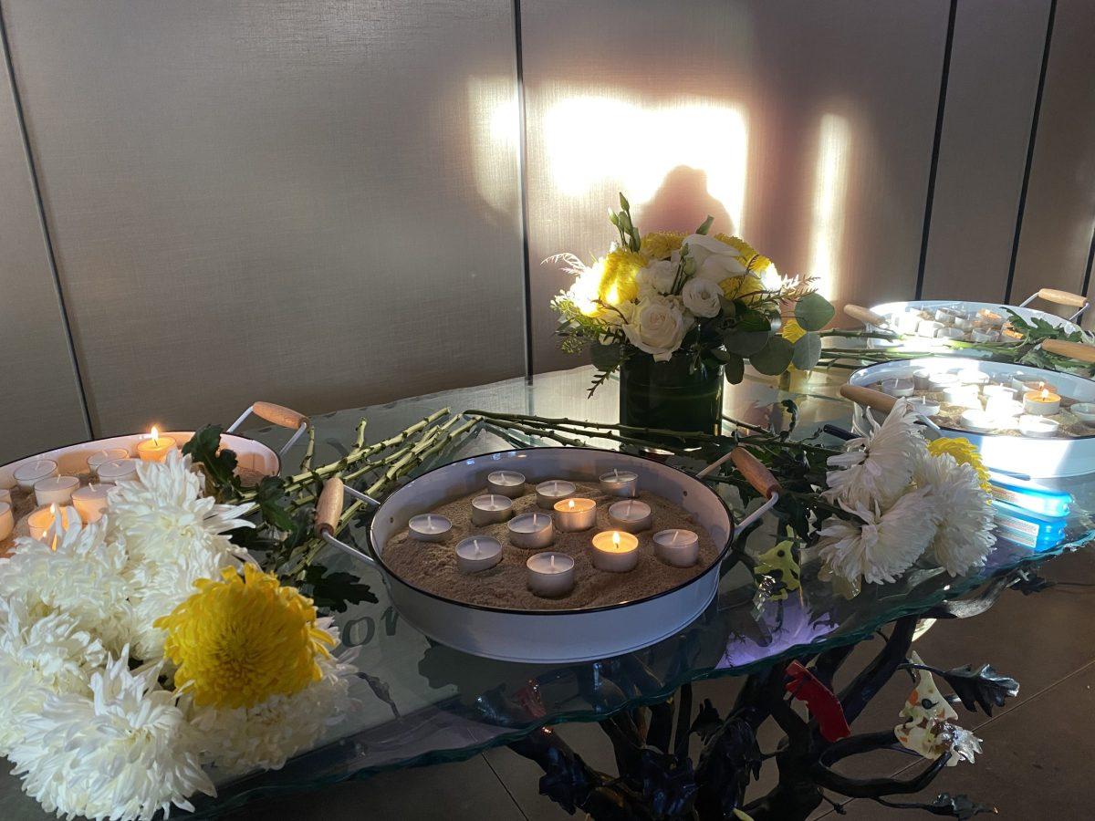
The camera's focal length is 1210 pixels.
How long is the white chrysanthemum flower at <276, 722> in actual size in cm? Approximately 11.9 cm.
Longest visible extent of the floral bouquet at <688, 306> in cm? Approximately 30.0 cm.
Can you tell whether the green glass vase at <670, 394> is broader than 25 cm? No.
